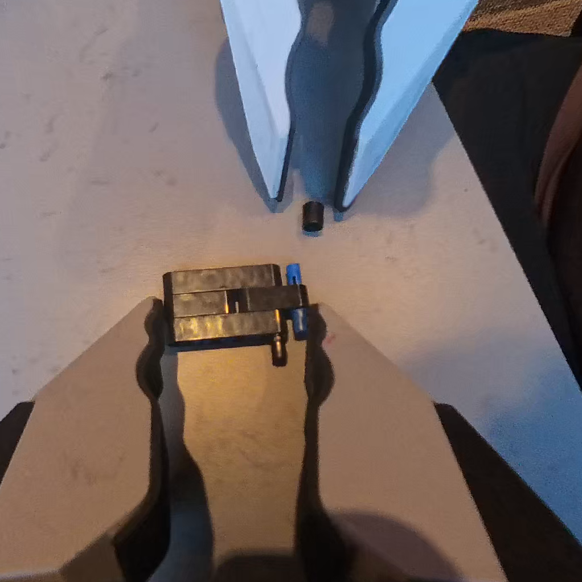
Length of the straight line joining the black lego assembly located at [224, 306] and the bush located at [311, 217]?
4.4 cm
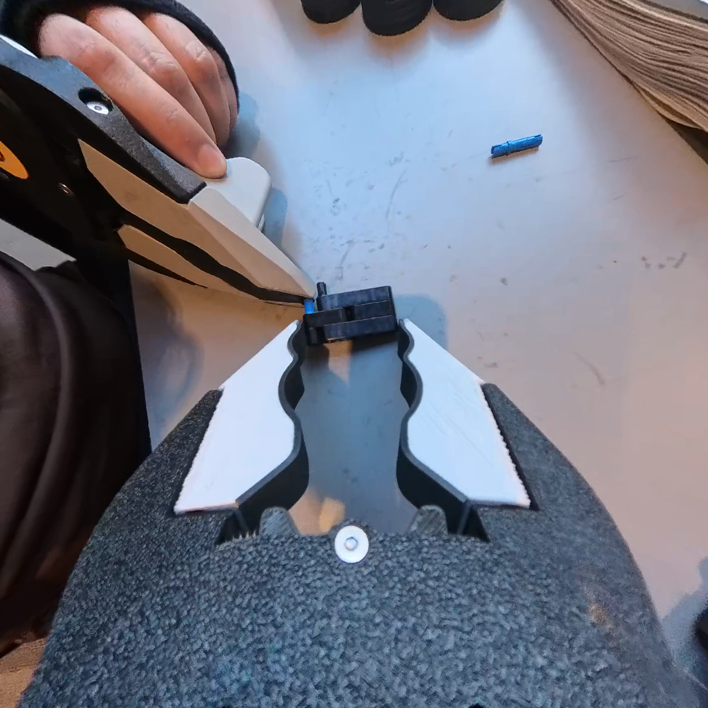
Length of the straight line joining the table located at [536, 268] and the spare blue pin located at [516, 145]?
6.6 cm
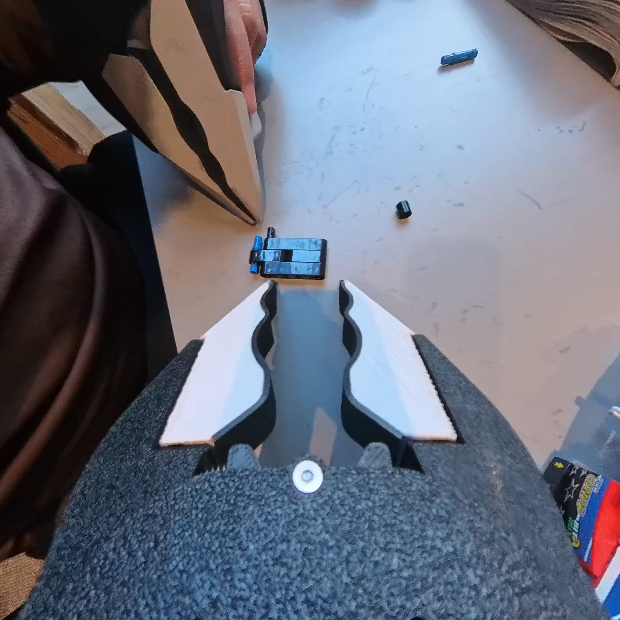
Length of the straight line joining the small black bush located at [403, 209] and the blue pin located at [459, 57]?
12.8 cm
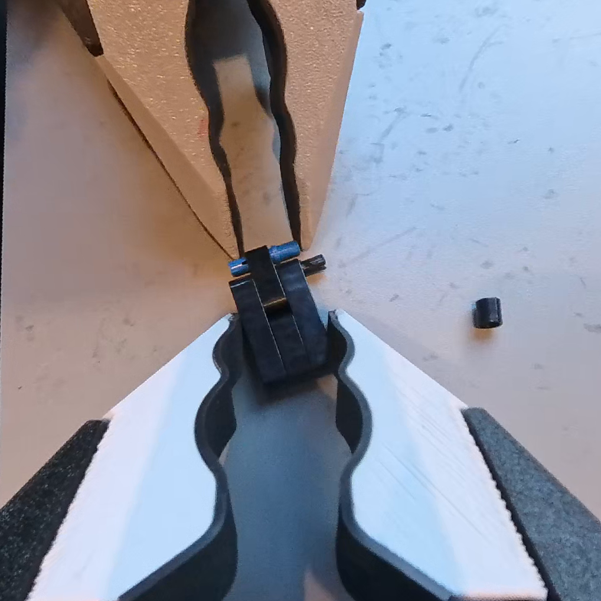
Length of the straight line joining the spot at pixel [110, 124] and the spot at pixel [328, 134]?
9.0 cm
